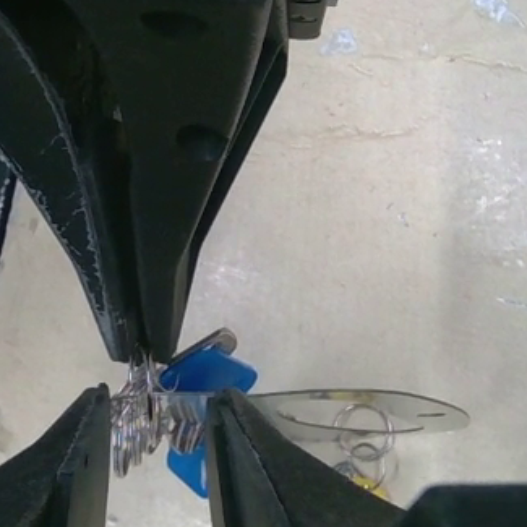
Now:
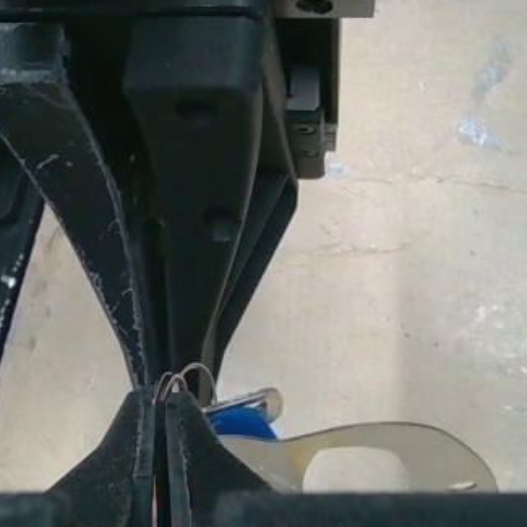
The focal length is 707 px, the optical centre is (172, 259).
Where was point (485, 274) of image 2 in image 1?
[490, 163]
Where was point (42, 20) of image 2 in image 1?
moved
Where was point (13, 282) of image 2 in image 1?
hidden
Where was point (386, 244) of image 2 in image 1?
[391, 128]
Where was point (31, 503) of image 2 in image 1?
on the gripper
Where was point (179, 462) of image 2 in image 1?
on the gripper
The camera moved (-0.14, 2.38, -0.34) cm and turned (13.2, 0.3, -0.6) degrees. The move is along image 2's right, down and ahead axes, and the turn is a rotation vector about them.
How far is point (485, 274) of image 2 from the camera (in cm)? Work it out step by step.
Same point in image 1: (490, 163)
Lens distortion: small
Corrected for the turn = (490, 163) rotated by (-13.2, -0.3, 0.6) degrees = (484, 330)
Parallax in y = 330 - 274 = 56 px
Pixels from centre = 330 - 259 = 71 px
Depth = (focal length * move down - pixels from centre * move ahead) / parallax = (707 * 2.38 - 71 * (-0.34)) / 56 = (1682.66 - (-24.14)) / 56 = 1706.8 / 56 = 30.5 cm
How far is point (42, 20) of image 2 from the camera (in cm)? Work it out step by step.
Same point in image 1: it moved, so can't triangulate
Estimated depth ≈ 11.6 cm
